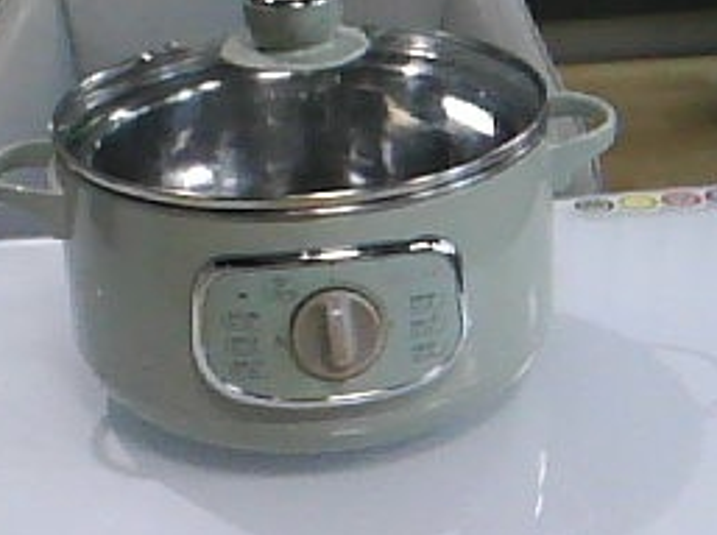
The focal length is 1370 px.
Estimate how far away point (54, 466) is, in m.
0.663
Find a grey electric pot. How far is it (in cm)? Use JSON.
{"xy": [299, 210], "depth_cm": 56.5}
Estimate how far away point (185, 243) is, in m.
0.581
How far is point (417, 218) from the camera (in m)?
0.579
